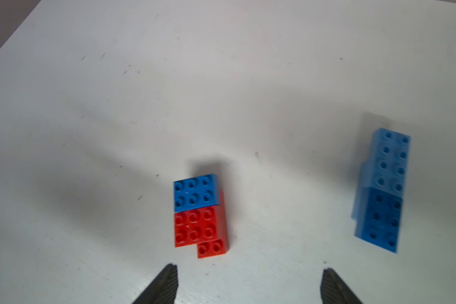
From one end to the other, the darker blue studded plastic brick seen at (196, 192) is roughly 4.8 cm.
